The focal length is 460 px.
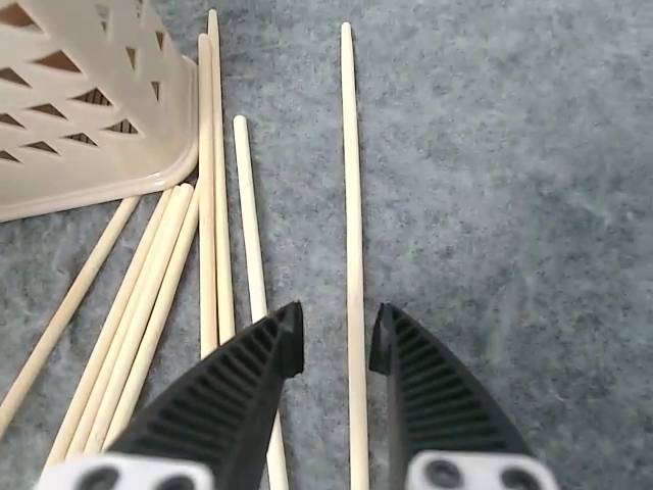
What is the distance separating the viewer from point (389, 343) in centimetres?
11.7

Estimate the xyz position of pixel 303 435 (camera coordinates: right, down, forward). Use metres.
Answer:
(-0.011, 0.064, 0.156)

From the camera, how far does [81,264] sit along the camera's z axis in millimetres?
193

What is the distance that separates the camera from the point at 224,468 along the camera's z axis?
76mm

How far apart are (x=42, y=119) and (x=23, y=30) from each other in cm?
3.8

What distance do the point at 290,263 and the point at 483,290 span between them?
0.236 feet

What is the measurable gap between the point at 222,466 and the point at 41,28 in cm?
12.3

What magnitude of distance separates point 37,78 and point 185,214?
0.069 metres

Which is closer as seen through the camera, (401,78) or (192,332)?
(192,332)

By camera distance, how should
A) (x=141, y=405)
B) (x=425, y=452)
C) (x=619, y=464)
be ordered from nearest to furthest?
(x=425, y=452)
(x=619, y=464)
(x=141, y=405)

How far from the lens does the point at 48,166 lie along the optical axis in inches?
7.01

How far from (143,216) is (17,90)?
68mm

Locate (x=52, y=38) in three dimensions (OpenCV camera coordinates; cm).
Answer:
(-7.9, -5.8, 12.8)

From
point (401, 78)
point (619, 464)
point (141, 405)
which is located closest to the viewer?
point (619, 464)

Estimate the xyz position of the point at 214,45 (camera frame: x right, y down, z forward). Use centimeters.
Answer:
(-5.8, -9.5, 21.8)

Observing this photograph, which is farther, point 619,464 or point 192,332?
point 192,332

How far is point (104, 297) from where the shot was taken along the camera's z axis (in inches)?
7.36

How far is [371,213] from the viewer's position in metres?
0.179

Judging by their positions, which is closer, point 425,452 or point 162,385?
point 425,452

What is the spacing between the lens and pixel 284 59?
21.4 centimetres

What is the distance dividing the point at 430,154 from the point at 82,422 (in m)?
0.164

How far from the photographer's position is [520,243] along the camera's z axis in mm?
165

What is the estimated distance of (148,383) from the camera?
0.171 m
